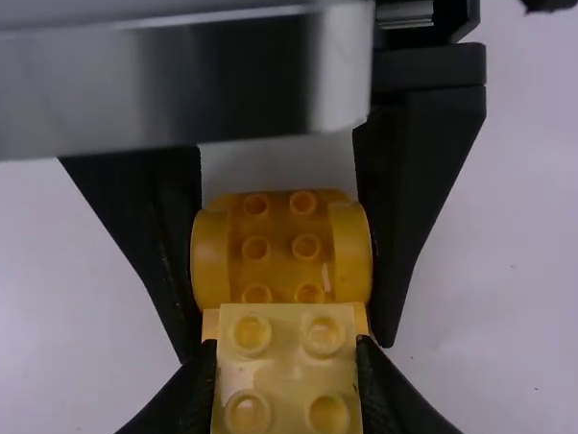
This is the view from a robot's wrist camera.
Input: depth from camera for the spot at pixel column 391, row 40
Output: Approximately 88 mm.
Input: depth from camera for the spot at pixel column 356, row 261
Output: Approximately 108 mm.
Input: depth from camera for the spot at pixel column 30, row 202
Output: Approximately 158 mm.
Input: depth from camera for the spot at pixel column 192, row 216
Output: Approximately 124 mm.
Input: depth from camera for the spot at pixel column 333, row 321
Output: Approximately 92 mm.
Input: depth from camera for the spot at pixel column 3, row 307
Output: Approximately 138 mm.
